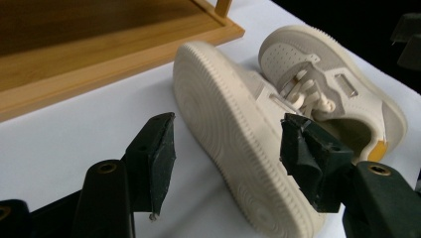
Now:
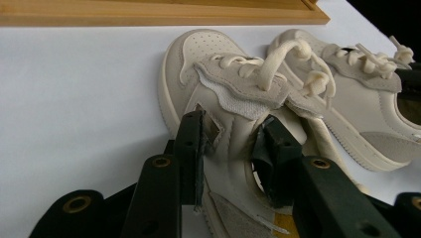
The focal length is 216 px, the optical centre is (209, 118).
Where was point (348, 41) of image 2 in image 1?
hidden
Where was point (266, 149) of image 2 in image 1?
on the gripper
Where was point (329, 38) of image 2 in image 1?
[248, 52]
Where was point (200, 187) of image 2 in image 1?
on the gripper
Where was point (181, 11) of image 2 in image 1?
[40, 90]
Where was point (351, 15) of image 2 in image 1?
[274, 14]
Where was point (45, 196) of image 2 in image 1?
out of view
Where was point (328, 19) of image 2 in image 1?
[242, 31]
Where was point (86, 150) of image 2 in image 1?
out of view
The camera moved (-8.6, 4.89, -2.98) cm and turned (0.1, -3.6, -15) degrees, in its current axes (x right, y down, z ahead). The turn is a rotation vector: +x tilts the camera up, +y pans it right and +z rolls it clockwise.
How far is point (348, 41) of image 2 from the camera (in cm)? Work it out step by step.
In image 1: hidden, so can't triangulate
Estimated depth ≈ 33.8 cm
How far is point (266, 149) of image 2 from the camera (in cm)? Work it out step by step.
In image 1: it moves with the camera, so can't triangulate
Estimated depth ≈ 8.6 cm
